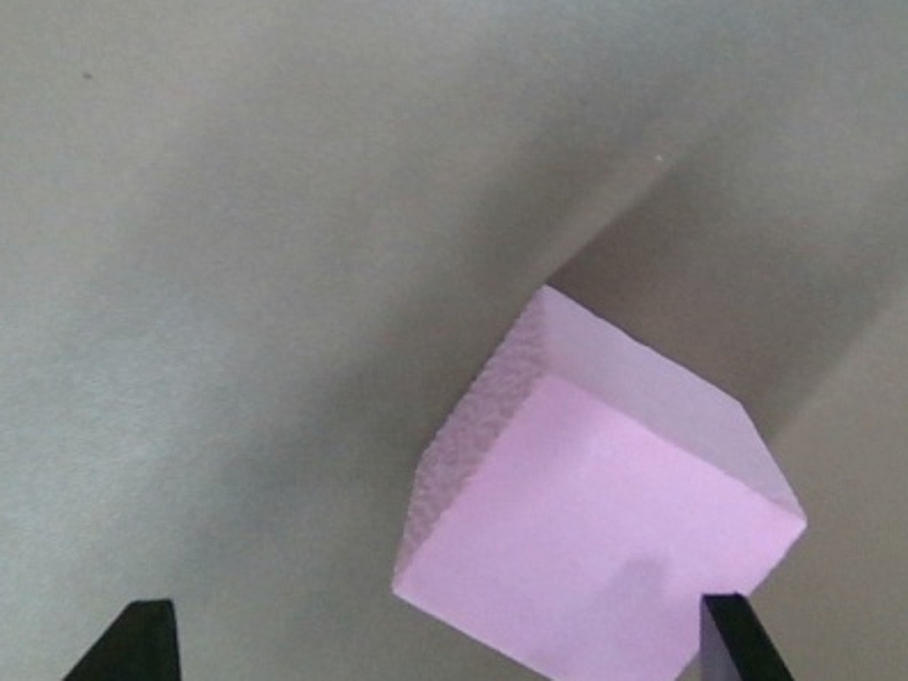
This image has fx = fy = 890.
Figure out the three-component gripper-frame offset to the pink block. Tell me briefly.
About 2.9 centimetres right, 1.8 centimetres up and 1.2 centimetres forward.
